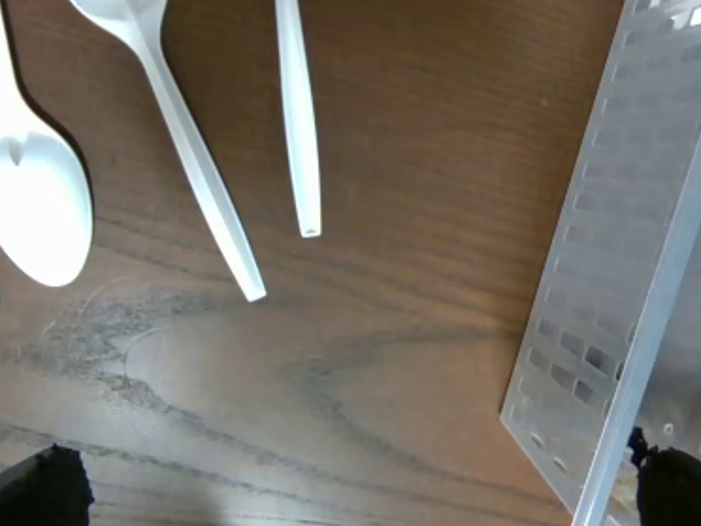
Looking through the camera, the spot at 581,323 is about 22.9 centimeters away.
The depth at the spot at 466,489 is 28.4 centimeters.
Looking through the camera, the spot at 130,266 is about 23.6 centimeters away.
The spot at 195,317 sits 24.4 centimeters from the camera.
Relative to the camera, the spot at 112,287 sits at a depth of 23.6 centimeters.
The image puts the spot at 681,174 at a depth of 18.6 centimeters.
